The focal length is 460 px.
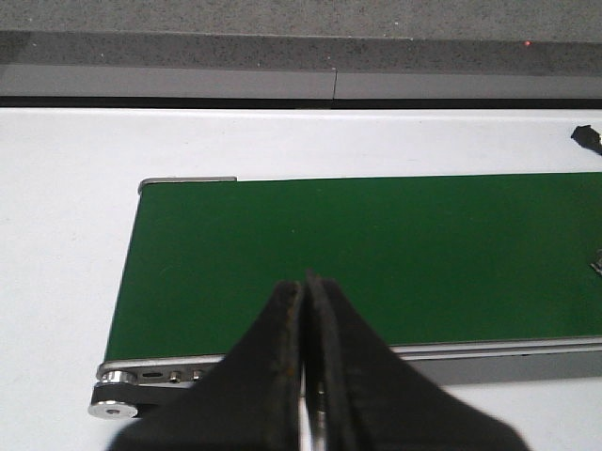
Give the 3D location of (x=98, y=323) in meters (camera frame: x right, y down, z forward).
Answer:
(-0.163, 0.095, 0.371)

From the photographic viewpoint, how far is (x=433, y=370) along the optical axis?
355 millimetres

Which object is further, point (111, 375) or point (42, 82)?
point (42, 82)

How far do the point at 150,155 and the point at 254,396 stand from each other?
0.47 m

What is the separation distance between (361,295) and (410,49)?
0.31 m

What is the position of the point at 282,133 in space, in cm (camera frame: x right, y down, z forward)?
(-2.2, -8.2, 53.4)

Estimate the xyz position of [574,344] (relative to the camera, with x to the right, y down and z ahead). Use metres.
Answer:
(0.179, 0.092, 0.305)

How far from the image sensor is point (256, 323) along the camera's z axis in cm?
9.2

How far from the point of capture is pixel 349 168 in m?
0.50

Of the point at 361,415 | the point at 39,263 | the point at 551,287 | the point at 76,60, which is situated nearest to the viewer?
the point at 361,415

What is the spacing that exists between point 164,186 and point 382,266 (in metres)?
0.19

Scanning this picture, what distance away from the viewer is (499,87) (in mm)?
562

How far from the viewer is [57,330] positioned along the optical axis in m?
0.37

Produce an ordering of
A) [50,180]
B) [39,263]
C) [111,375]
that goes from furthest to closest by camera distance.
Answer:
[50,180] > [39,263] > [111,375]

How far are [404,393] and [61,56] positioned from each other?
21.67 inches

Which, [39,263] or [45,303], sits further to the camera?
[39,263]

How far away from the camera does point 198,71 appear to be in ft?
1.72

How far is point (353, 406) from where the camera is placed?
63 mm

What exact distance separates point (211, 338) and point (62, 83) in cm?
39.5

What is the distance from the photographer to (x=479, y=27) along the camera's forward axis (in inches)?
20.36

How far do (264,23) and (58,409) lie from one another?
406 mm

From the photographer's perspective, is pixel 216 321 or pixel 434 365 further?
pixel 434 365

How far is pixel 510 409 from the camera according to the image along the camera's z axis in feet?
1.11
